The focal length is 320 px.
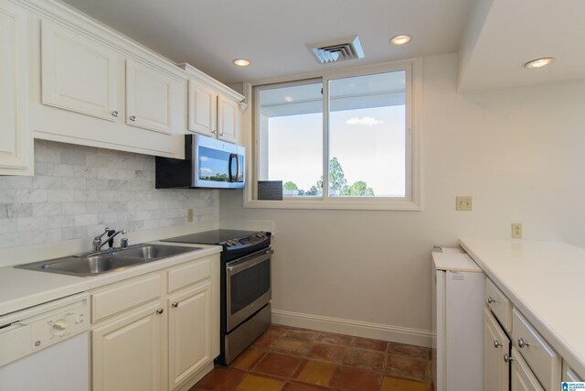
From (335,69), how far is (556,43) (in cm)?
165

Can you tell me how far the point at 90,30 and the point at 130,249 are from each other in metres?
1.34

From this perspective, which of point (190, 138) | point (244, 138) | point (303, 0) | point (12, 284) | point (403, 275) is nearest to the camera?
point (12, 284)

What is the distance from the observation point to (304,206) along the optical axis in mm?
3084

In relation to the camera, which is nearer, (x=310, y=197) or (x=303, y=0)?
(x=303, y=0)

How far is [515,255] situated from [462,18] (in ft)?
5.01

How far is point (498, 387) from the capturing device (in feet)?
4.94

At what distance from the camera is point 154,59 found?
209 cm

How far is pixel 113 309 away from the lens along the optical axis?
155 cm

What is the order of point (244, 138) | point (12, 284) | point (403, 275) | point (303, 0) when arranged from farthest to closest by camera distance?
point (244, 138) > point (403, 275) > point (303, 0) > point (12, 284)

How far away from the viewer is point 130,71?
194 centimetres

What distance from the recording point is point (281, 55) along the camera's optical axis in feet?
8.70

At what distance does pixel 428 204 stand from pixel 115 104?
7.90 ft

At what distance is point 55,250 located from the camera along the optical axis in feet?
6.08

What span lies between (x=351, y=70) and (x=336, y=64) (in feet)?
0.54

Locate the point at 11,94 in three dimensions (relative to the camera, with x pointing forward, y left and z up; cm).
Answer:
(137, 120, 43)

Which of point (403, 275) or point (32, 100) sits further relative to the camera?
point (403, 275)

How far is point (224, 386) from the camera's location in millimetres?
2178

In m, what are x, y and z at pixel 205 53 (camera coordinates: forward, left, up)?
(2.61, 0.71, 1.15)

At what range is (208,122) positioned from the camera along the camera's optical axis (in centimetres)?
267

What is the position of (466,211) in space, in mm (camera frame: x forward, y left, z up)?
(2611, -1417, -134)

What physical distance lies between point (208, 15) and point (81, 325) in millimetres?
1867

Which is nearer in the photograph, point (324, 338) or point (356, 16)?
point (356, 16)
